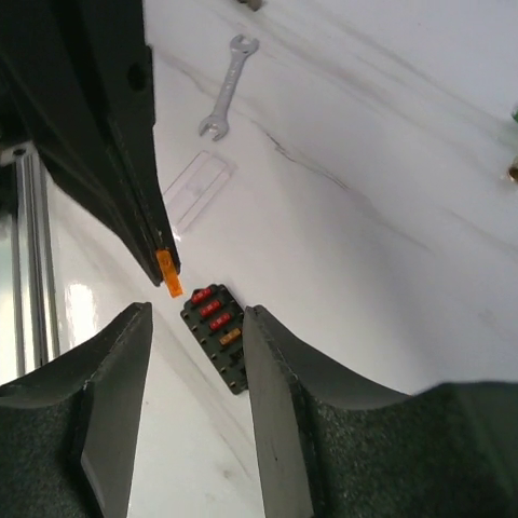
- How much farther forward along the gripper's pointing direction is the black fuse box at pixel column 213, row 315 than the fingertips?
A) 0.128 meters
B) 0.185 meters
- A)
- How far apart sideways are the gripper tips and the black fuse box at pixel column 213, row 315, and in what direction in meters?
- Right: 0.013 meters
